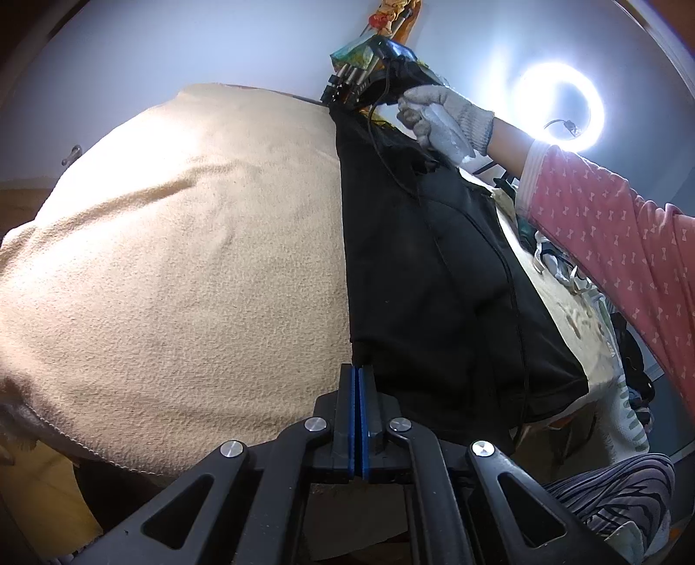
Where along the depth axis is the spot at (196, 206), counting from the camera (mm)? Looking through the camera, the spot at (196, 206) is about 147 mm away.
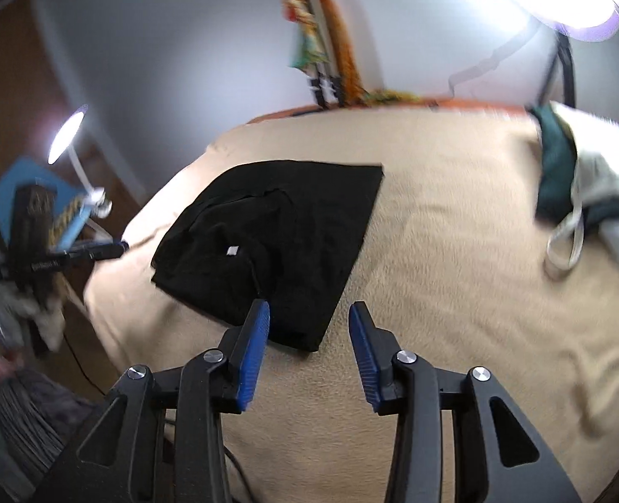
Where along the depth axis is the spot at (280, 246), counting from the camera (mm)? Looking through the camera, the spot at (280, 246) is about 207 mm away.
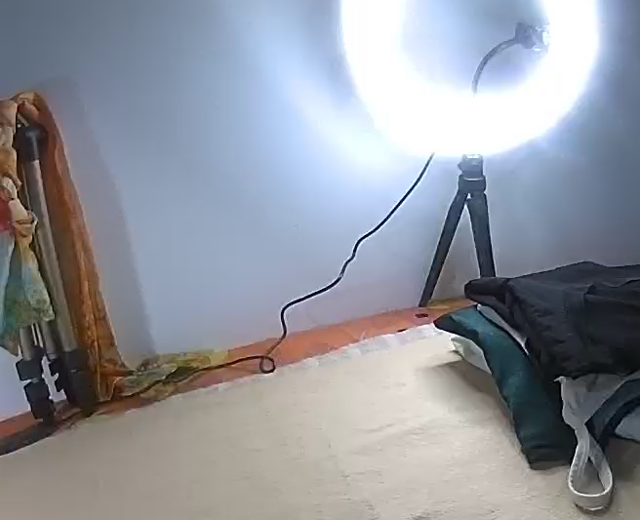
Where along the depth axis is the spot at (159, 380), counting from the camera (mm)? Looking through the camera, the spot at (159, 380) is about 585 mm away.
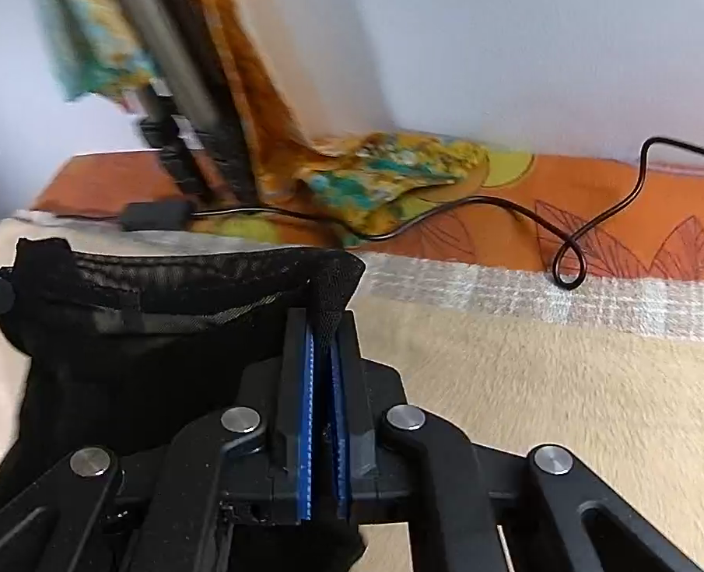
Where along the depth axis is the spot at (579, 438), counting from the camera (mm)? Looking through the camera, the spot at (579, 438) is about 147 mm away.
